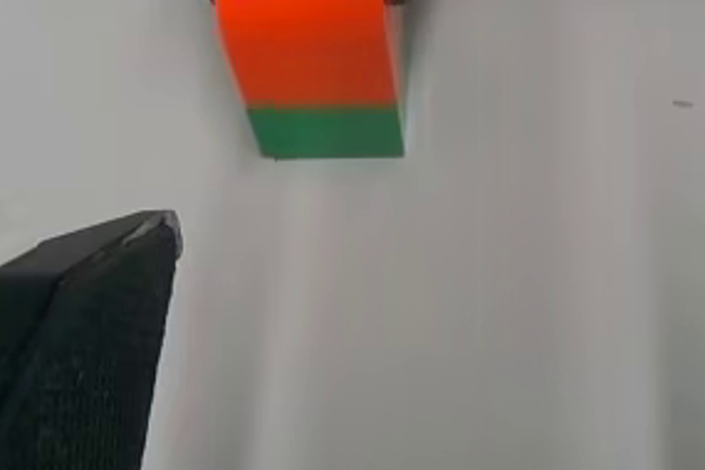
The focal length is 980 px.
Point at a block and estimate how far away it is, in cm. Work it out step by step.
Location: (305, 25)
Edge pixels: (222, 39), (394, 28)
Span in pixels = √((394 − 222)² + (39 − 28)²) = 172 px
Real span ≈ 3.2 cm
Distance = focal length × real span / span in pixels = 980 × 3.2 / 172 = 18.2 cm
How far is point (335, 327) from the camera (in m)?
0.19
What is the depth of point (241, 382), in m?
0.19
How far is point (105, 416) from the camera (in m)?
0.08
